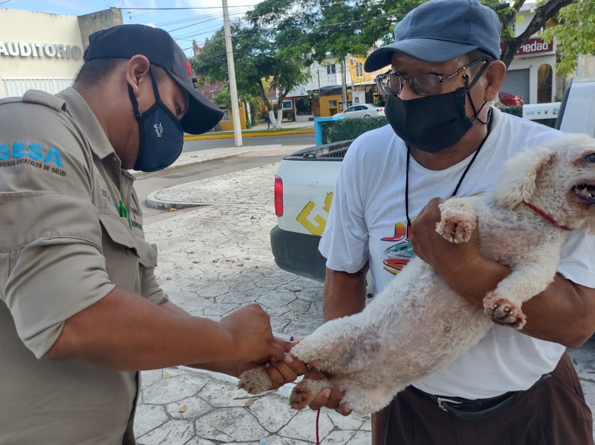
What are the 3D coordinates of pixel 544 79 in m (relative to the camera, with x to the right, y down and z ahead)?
(15.49, -8.97, 29.20)

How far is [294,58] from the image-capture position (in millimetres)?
28550

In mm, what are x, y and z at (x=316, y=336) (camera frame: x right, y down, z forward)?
(73, 427, 1736)

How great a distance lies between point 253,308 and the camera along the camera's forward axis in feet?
5.10

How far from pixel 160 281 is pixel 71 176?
552cm

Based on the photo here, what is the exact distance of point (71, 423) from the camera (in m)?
1.27

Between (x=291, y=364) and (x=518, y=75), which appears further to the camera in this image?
(x=518, y=75)

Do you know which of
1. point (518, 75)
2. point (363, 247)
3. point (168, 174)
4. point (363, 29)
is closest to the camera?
point (363, 247)

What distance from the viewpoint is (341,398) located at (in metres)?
1.71

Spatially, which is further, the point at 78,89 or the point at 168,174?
the point at 168,174

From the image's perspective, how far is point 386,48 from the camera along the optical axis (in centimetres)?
165

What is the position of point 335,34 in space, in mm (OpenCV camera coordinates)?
(1875, -9356, 23369)

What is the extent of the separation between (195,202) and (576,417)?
10.4 metres

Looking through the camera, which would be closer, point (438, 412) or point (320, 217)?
point (438, 412)

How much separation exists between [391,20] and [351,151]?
20.7 meters

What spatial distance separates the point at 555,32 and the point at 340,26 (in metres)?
15.0

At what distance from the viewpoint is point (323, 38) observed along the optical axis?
25.2m

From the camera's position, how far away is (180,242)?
829cm

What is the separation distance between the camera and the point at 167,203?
37.2ft

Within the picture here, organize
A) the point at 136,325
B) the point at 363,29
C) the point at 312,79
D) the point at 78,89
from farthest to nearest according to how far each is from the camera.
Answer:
the point at 312,79 > the point at 363,29 > the point at 78,89 > the point at 136,325

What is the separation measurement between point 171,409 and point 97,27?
2299 centimetres

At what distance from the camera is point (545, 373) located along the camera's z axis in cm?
162

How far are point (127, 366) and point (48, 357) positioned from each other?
0.56 feet
